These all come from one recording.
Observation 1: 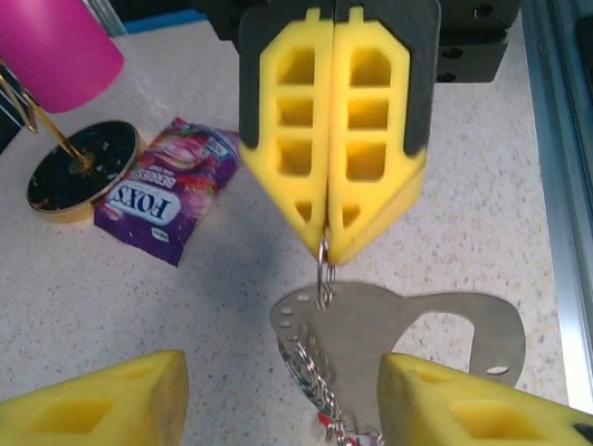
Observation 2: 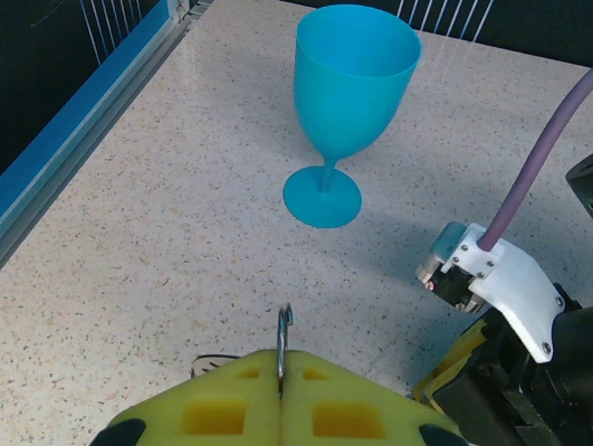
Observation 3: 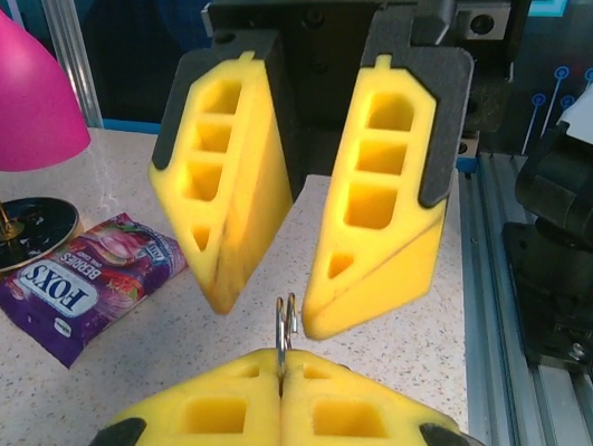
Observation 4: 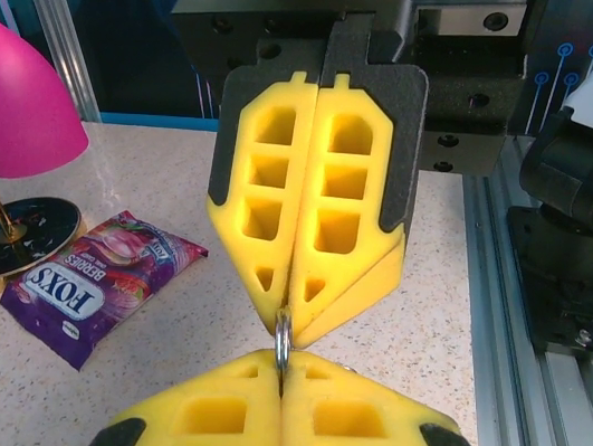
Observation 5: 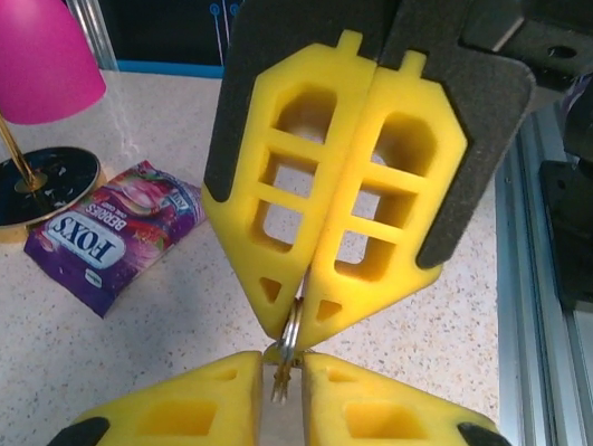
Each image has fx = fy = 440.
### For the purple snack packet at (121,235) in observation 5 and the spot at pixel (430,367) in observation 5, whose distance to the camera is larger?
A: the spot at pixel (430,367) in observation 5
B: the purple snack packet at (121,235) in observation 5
B

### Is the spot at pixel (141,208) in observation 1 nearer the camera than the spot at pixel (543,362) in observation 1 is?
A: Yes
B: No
B

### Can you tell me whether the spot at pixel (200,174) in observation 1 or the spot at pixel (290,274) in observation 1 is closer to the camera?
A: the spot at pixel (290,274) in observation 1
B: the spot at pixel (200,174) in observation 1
A

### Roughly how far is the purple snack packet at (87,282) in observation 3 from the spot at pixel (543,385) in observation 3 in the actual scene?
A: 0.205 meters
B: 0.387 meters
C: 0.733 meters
B

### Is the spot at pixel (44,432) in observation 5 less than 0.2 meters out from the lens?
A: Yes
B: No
B

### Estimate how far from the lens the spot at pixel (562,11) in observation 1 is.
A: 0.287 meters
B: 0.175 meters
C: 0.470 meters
C

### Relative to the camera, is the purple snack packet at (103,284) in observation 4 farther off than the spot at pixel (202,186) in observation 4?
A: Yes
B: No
B

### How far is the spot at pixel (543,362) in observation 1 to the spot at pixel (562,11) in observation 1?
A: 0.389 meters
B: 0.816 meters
A

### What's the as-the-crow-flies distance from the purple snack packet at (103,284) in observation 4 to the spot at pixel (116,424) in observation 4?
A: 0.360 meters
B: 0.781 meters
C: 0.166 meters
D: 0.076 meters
A

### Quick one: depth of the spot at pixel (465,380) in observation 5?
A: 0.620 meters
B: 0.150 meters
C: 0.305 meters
C

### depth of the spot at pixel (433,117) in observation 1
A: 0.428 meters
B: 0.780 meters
A

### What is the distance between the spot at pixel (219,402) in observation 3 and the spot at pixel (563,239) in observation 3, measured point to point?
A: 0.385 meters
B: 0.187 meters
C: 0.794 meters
A

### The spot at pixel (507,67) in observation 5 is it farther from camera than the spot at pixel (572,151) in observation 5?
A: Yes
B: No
B

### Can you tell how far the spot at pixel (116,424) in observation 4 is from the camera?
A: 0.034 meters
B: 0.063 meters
B

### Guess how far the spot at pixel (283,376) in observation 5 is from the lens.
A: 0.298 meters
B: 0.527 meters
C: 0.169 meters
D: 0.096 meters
D

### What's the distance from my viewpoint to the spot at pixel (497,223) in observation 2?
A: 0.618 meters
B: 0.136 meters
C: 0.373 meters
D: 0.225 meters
D

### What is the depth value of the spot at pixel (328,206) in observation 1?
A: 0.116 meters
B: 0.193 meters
A

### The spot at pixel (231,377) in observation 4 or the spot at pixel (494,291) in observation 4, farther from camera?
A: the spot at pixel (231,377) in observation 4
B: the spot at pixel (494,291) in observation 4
B

